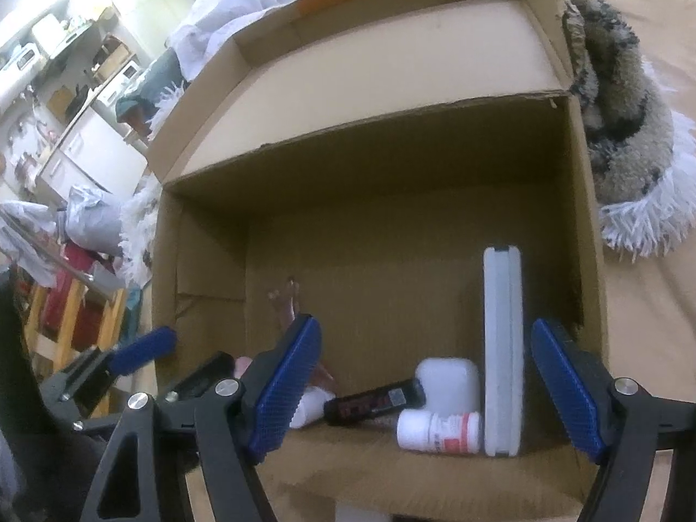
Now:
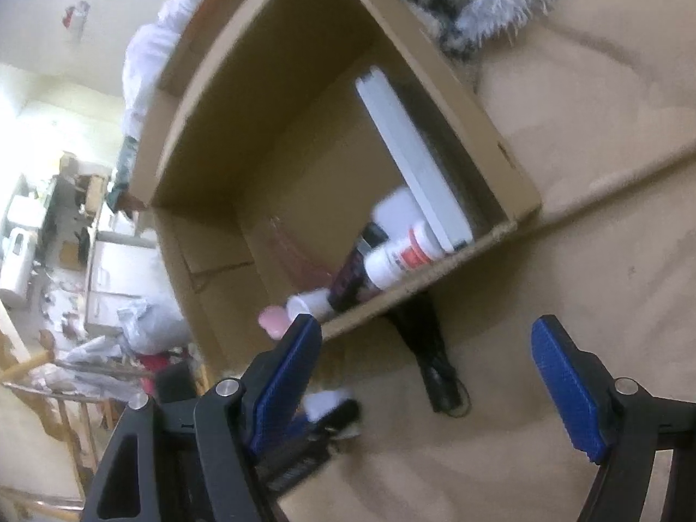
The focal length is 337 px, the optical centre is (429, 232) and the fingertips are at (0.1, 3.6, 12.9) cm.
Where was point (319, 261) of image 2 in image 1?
[327, 359]
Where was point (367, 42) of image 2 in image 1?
[512, 177]
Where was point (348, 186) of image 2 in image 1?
[399, 313]
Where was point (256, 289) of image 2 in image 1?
[235, 333]
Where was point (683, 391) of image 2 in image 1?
out of view
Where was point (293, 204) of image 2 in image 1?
[321, 283]
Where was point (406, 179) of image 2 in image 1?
[487, 364]
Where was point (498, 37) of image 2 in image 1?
[616, 251]
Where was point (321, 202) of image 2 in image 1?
[358, 307]
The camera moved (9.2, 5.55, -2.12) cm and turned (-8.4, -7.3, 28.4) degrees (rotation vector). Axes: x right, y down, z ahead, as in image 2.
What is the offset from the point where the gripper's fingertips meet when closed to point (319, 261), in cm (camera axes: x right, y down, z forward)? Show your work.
In image 1: (327, 359)
Lens distortion: noticeable, but triangulation still works here
Corrected for the turn = (327, 359) rotated by (8.4, 7.3, -28.4) degrees = (430, 326)
Parallax in x = 430 - 319 = 111 px
Pixels from centre = 430 - 429 = 1 px
Depth = (focal length · move right - pixels from centre · move ahead) / parallax = (337 · 9.2 - 1 · (-2.12)) / 111 = (3100.4 - (-2.12)) / 111 = 3102.52 / 111 = 28.0 cm
Right of the camera ≈ -9.5 cm
Down from the camera ≈ 2.5 cm
From the fingertips = (right, down, depth) - fingertips = (-9.5, 2.5, 28.0) - (0.1, 3.6, 12.9) = (-9.6, -1.1, 15.1) cm
Between the fingers? no
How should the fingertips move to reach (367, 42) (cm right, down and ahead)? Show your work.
In image 1: (512, 177)
Lens distortion: noticeable, but triangulation still works here
Corrected for the turn = (512, 177) rotated by (8.4, 7.3, -28.4) degrees = (510, 77)
Parallax in x = 510 - 367 = 143 px
Pixels from centre = 510 - 429 = 81 px
Depth = (focal length · move right - pixels from centre · move ahead) / parallax = (337 · 9.2 - 81 · (-2.12)) / 143 = (3100.4 - (-171.72)) / 143 = 3272.12 / 143 = 22.9 cm
Right of the camera ≈ -4.8 cm
Down from the camera ≈ -14.8 cm
From the fingertips = (right, down, depth) - fingertips = (-4.8, -14.8, 22.9) - (0.1, 3.6, 12.9) = (-4.9, -18.4, 10.0) cm
Between the fingers? no
